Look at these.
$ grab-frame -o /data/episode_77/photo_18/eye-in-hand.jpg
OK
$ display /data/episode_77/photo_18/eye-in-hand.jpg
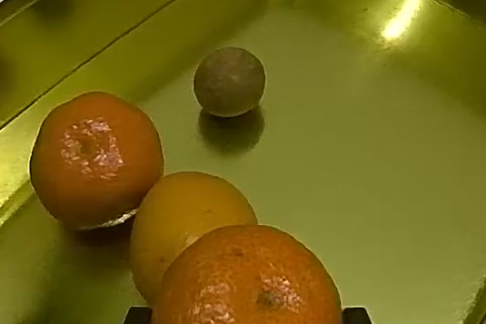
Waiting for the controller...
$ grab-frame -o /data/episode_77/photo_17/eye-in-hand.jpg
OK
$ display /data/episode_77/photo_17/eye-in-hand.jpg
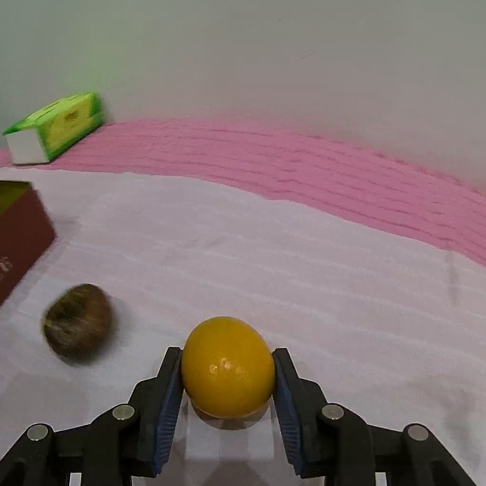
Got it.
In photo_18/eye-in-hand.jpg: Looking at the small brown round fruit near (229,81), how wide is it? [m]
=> Roughly 0.026 metres
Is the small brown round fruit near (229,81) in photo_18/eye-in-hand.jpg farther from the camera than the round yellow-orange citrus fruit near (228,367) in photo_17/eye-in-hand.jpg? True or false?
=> True
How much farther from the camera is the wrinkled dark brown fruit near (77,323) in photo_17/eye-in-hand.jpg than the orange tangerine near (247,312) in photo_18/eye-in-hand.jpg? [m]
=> 0.029 metres
